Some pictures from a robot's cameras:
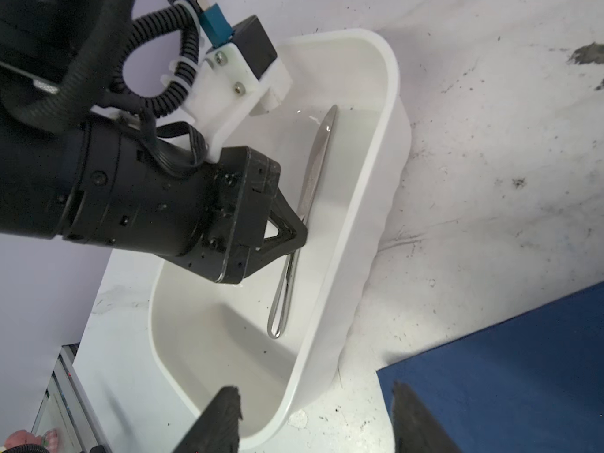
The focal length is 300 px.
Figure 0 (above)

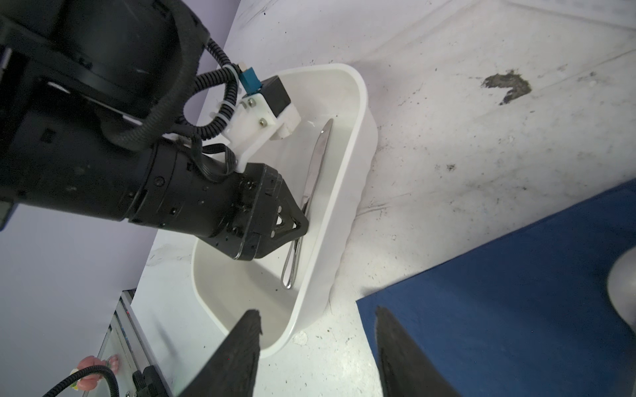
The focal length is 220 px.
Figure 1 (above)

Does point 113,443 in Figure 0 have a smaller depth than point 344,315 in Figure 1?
No.

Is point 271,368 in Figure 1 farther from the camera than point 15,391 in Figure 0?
No.

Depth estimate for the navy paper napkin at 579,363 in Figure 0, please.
13.3cm.

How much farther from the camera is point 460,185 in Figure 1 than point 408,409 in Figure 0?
10.2cm.

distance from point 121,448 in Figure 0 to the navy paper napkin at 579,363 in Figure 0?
42.9cm.

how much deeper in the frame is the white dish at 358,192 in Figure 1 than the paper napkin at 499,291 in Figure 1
5.8cm.

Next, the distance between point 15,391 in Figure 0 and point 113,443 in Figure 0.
26.8cm.

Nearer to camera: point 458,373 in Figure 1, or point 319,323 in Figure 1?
Point 458,373 in Figure 1.

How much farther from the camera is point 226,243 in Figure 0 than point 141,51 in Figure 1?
4.7cm.

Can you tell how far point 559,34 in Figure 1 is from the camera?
16.7cm.

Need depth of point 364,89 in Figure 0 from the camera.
22.2cm.

